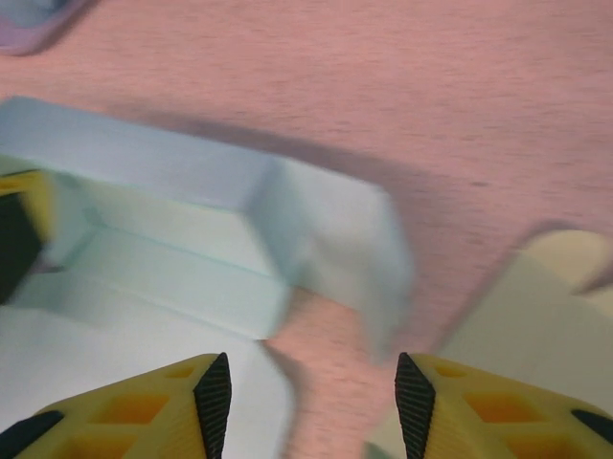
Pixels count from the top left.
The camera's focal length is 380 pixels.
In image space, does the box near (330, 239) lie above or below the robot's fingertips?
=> above
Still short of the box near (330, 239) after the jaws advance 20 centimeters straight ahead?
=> no
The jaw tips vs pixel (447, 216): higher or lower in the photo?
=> lower
